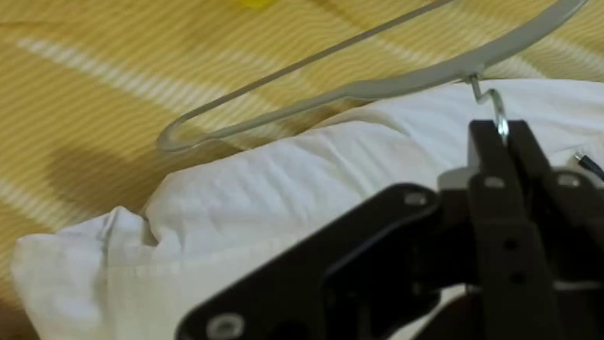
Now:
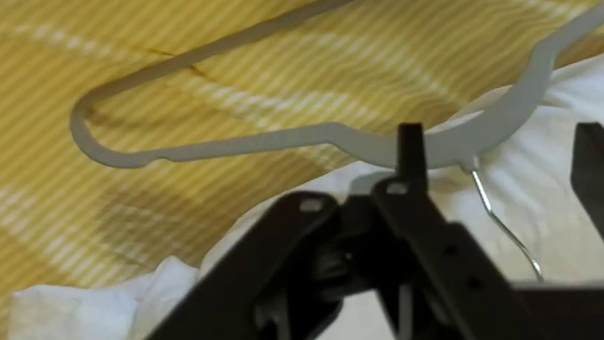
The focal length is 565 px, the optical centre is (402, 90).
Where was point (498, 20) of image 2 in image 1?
[371, 55]
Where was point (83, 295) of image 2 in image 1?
[67, 240]
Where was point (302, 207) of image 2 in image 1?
on the gripper
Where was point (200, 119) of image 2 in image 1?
[141, 105]
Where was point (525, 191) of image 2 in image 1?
[375, 191]
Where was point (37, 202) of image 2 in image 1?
out of view
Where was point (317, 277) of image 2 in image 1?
on the gripper
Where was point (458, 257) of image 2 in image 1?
on the gripper
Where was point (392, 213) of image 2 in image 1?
on the gripper
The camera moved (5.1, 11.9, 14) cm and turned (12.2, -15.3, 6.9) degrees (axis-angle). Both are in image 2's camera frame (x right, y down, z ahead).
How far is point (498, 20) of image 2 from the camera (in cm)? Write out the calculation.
Match in image 1: (371, 55)
Lens distortion: small
With the camera's turn undone = (371, 55) rotated by (-12.2, 15.3, -6.9) degrees = (528, 172)
Parallax in y = 172 - 20 = 152 px
Pixels from centre = 172 - 90 = 82 px
Depth = (focal length × move down - pixels from centre × move ahead) / parallax = (565 × 11.9 - 82 × 14) / 152 = (6723.5 - 1148) / 152 = 5575.5 / 152 = 36.7 cm
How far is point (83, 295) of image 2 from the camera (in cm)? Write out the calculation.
Match in image 1: (67, 240)
Lens distortion: small
With the camera's turn undone = (67, 240) rotated by (-12.2, 15.3, -6.9) degrees = (254, 384)
Parallax in x = 254 - 83 = 171 px
Pixels from centre = 254 - 402 = -148 px
Depth = (focal length × move right - pixels from centre × move ahead) / parallax = (565 × 5.1 - (-148) × 14) / 171 = (2881.5 - (-2072)) / 171 = 4953.5 / 171 = 29.0 cm
